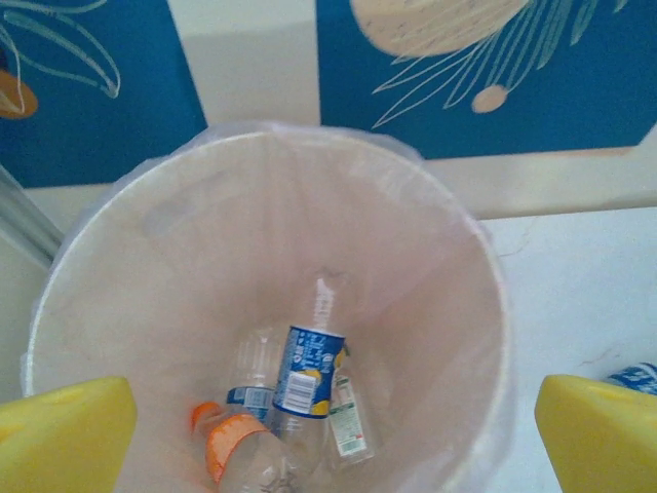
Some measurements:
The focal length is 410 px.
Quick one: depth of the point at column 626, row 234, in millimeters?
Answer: 599 millimeters.
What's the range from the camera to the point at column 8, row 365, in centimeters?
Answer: 49.0 centimeters.
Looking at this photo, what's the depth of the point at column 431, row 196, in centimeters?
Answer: 25.8 centimeters.
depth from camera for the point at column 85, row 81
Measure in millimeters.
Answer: 386 millimeters.
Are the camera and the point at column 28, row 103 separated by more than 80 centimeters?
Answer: Nope.
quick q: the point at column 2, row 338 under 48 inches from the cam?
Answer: Yep.
